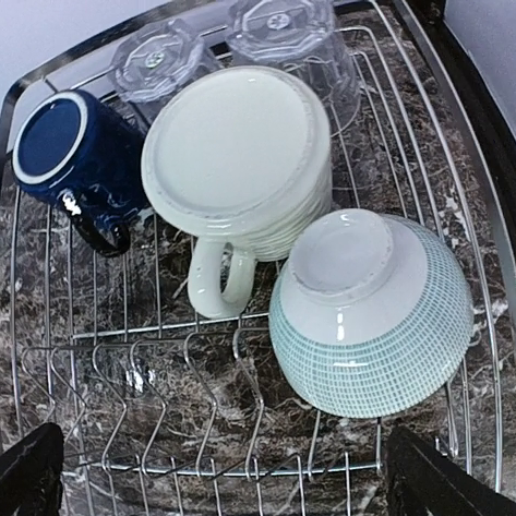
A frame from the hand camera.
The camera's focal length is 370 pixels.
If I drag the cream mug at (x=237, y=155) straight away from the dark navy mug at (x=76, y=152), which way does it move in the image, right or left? right
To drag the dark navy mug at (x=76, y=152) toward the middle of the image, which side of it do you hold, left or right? right
